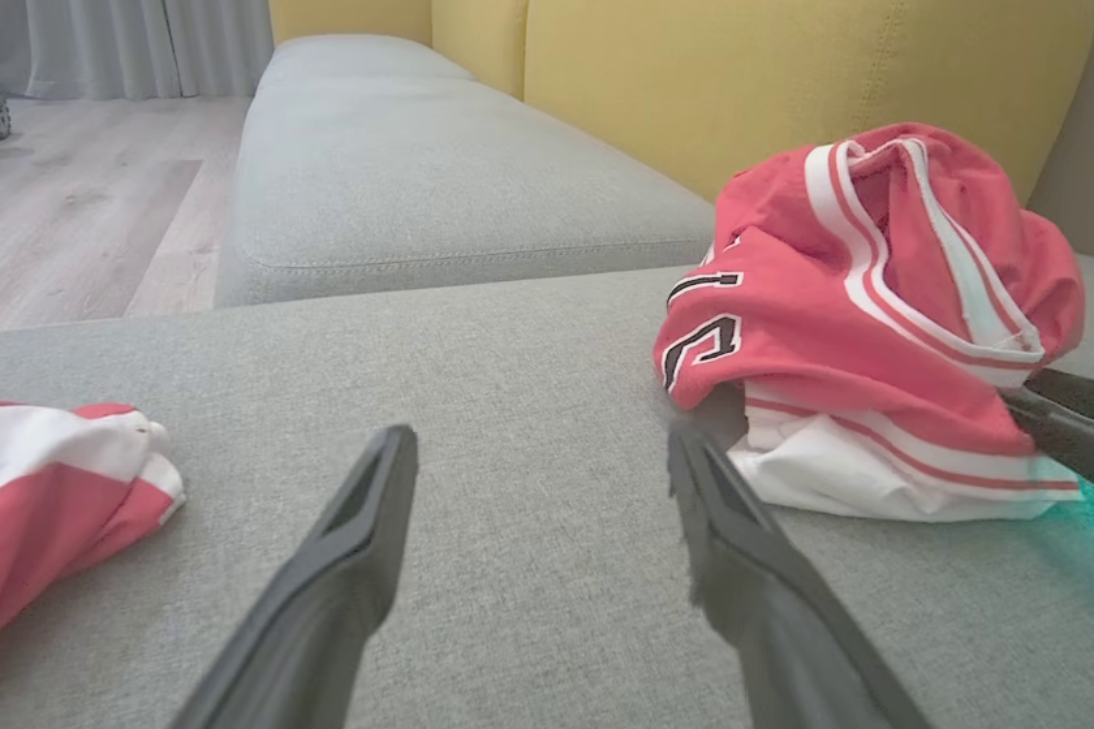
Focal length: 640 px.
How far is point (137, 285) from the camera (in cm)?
124.8
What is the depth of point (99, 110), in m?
2.836
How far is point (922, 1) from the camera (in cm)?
56.6
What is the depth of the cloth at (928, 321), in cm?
25.8
